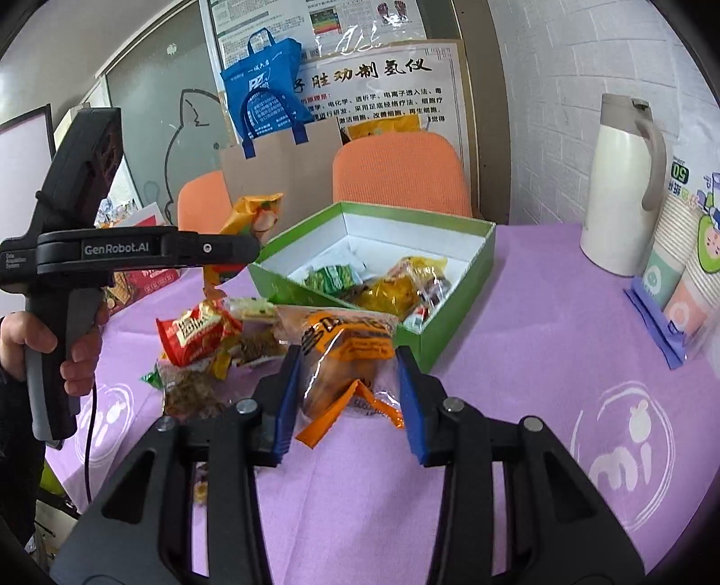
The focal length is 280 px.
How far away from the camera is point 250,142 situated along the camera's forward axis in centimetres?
76.9

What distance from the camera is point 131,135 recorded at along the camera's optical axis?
3.443 ft

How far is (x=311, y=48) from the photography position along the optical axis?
738 mm

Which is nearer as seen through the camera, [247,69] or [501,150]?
[247,69]

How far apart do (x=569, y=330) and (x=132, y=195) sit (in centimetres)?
202.7

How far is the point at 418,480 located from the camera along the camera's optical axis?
164mm

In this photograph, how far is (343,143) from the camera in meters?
0.761

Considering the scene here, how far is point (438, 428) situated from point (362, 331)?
53 millimetres

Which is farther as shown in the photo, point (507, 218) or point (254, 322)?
point (507, 218)

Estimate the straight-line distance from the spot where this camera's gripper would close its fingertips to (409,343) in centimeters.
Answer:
9.8

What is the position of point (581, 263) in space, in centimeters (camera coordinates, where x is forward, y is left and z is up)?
(30.7, -35.4, 2.9)

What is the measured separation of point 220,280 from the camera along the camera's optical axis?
173 millimetres

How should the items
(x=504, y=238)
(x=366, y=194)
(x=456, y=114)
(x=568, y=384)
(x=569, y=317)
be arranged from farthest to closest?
(x=456, y=114) → (x=366, y=194) → (x=504, y=238) → (x=569, y=317) → (x=568, y=384)

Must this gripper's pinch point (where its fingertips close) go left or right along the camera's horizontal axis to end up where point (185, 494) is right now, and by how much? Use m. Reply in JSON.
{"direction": "left", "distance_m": 0.045}

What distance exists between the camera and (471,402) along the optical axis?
0.207 m

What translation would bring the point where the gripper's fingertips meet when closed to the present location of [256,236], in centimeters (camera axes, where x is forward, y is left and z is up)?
(5.0, 6.3, 6.8)

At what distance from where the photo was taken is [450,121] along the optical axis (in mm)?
840

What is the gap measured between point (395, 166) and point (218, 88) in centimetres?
86.0

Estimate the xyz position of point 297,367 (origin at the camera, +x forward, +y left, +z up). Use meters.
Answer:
(0.103, 0.019, -0.033)

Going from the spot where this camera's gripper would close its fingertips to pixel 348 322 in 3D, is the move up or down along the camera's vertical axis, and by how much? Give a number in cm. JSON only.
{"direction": "up", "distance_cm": 2.0}

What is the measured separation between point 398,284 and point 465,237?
139 millimetres

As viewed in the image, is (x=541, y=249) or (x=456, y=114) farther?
(x=456, y=114)

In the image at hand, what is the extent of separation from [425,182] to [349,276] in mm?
468

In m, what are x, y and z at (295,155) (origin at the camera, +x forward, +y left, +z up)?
(0.782, 0.161, 0.393)

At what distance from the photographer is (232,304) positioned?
0.320m

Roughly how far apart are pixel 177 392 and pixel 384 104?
1.023m

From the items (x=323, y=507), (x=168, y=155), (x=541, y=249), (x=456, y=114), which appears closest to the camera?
(x=323, y=507)
